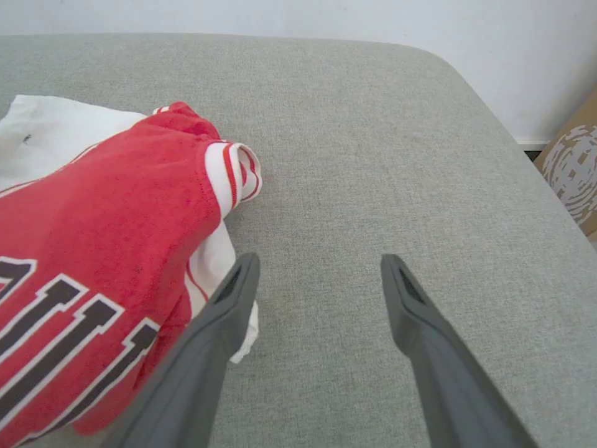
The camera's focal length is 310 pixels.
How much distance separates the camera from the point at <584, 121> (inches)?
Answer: 25.2 in
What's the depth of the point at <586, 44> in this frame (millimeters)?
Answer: 578 mm
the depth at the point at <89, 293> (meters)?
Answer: 0.117 m
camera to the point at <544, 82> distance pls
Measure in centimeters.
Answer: 64.1 cm
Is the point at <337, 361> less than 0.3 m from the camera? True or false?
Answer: true
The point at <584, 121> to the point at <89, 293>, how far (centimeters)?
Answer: 92.9 cm
